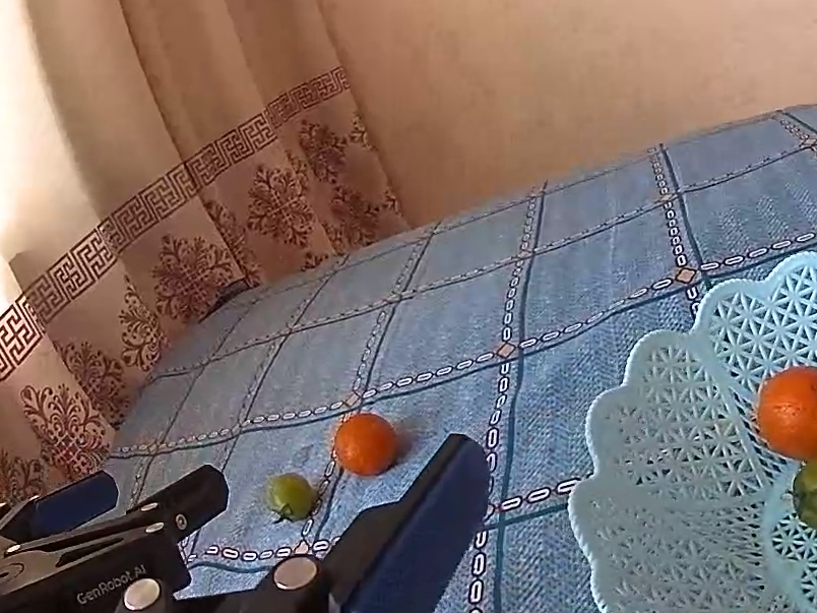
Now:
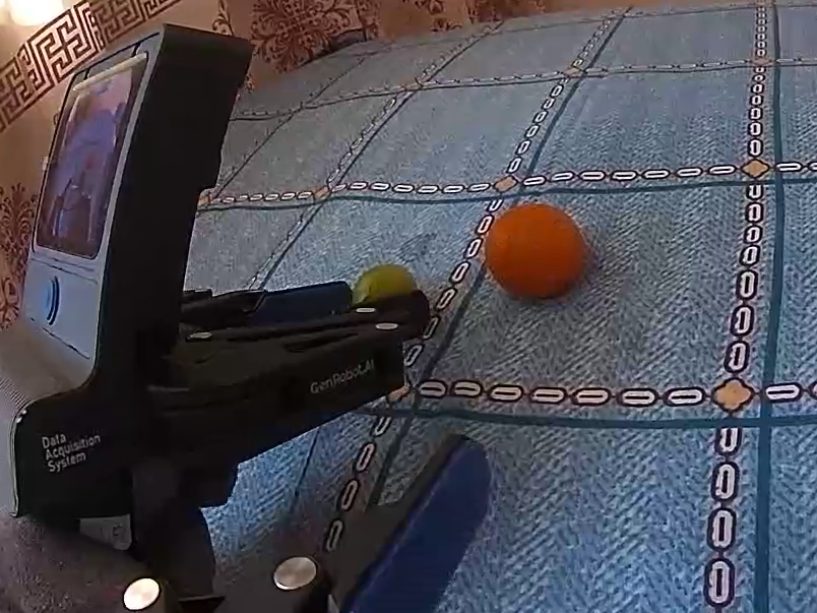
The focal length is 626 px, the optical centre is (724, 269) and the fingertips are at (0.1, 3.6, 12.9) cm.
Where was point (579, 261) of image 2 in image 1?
[394, 446]
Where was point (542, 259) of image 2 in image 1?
[367, 450]
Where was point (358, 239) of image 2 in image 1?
[264, 458]
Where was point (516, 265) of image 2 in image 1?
[352, 458]
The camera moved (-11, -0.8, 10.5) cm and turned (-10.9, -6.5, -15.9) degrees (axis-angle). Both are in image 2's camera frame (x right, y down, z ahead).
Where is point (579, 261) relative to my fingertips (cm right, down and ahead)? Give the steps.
Match in image 1: (394, 446)
Lens distortion: too large to triangulate
Depth: about 23.8 cm
Right of the camera = (x - centre x) * depth / focal length = (579 - 724) * 23.8 / 626 = -5.5 cm
Down from the camera = (y - centre y) * depth / focal length = (261 - 269) * 23.8 / 626 = -0.3 cm
From the fingertips = (right, down, depth) - fingertips = (-5.5, -0.3, 23.8) - (0.1, 3.6, 12.9) = (-5.6, -3.9, 10.9) cm
Would closing now pinch that exact spot? no
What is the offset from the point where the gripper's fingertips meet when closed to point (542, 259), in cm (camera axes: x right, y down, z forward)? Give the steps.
Match in image 1: (367, 450)
Lens distortion: too large to triangulate
Depth: about 22.8 cm
Right of the camera: about -6.8 cm
Down from the camera: about -0.4 cm
From the fingertips = (right, down, depth) - fingertips = (-6.8, -0.4, 22.8) - (0.1, 3.6, 12.9) = (-6.9, -4.0, 9.9) cm
Would closing now pinch that exact spot? no
